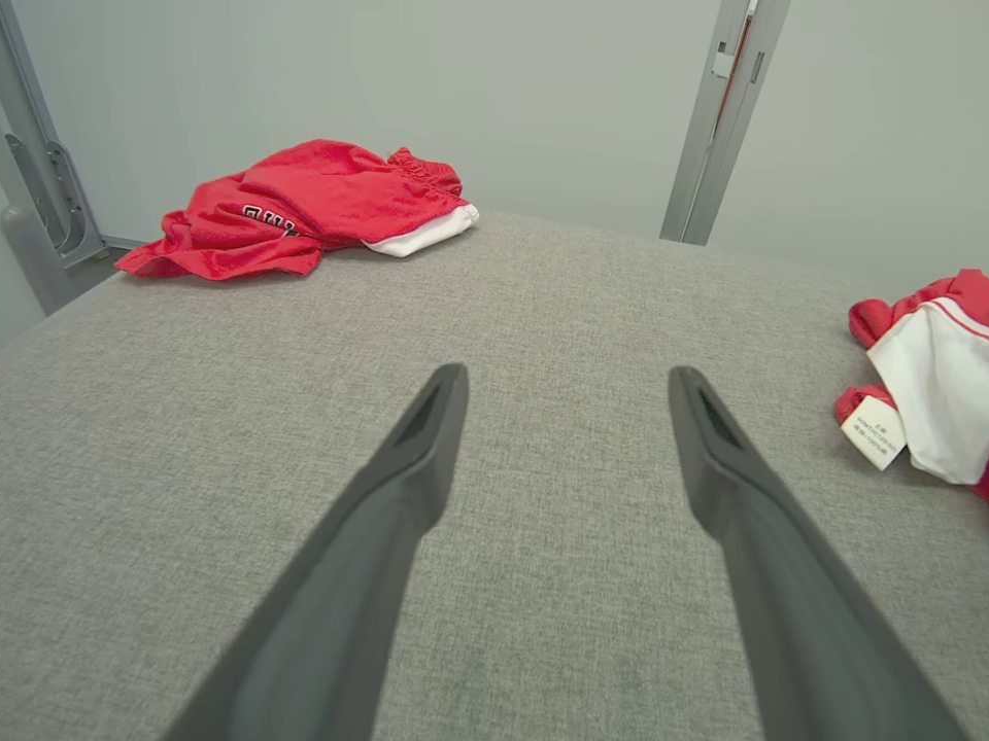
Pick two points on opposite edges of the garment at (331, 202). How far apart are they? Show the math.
Real size ≈ 23.4 cm
Endpoints: (165, 234), (459, 179)
Size in the image = sqrt((459 - 165)^2 + (234 - 179)^2) = 299 px
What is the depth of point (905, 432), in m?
0.229
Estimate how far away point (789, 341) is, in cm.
31.2
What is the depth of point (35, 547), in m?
0.165
